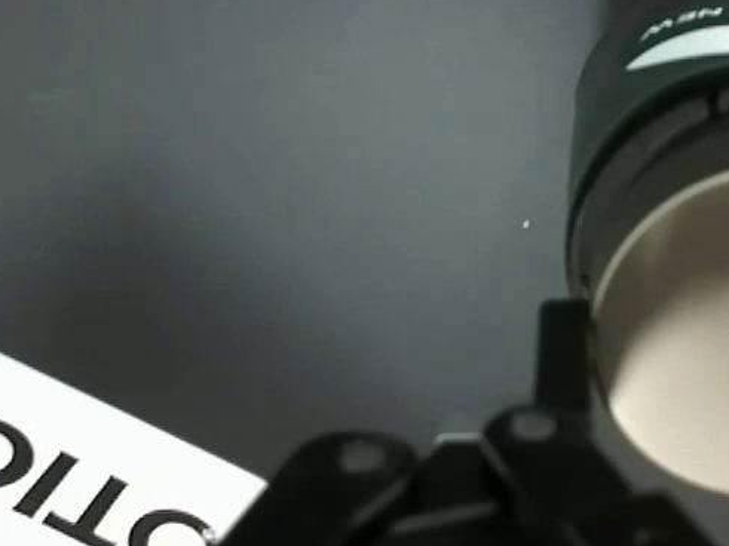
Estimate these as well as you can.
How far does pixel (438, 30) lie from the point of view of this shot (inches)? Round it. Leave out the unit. 12
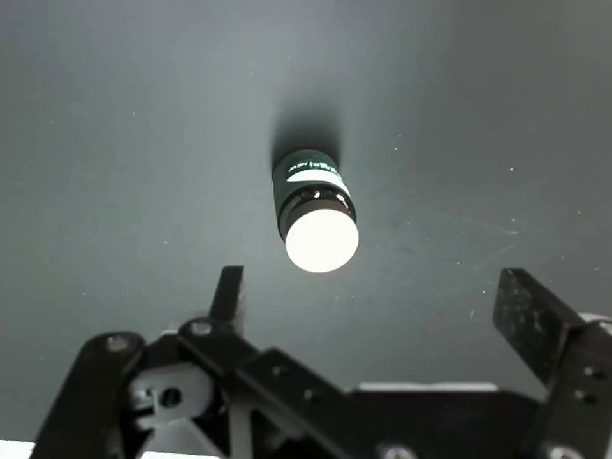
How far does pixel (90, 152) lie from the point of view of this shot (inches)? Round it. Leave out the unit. 16
